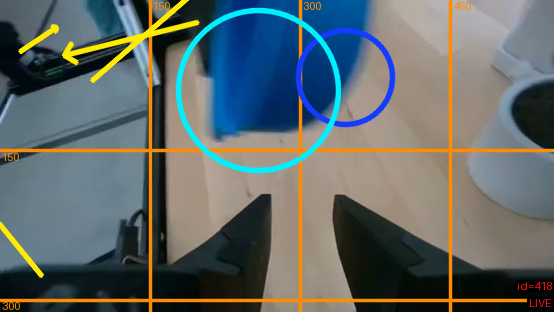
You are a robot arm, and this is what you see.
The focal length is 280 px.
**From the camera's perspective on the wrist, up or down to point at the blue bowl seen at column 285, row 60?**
Up.

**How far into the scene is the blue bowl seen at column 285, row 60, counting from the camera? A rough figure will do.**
8 centimetres.

